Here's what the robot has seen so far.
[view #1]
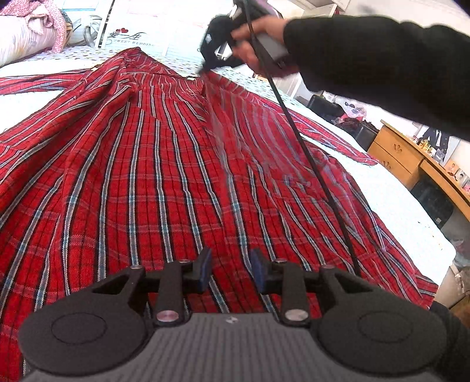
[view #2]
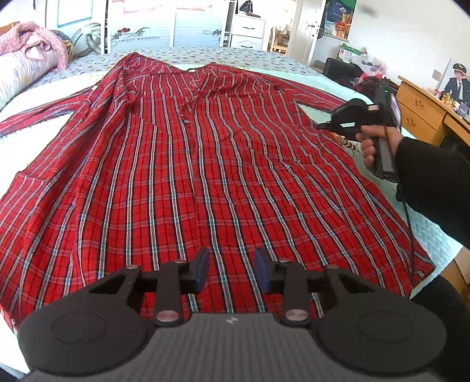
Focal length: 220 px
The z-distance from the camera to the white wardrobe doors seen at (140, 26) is 158.7 cm.
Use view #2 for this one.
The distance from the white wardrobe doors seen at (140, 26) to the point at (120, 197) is 237.0 cm.
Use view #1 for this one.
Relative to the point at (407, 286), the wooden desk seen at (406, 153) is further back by 95.1 cm.
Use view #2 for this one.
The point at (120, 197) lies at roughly 22.5 cm from the camera.
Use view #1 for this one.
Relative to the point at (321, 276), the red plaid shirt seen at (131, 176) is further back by 10.2 cm.
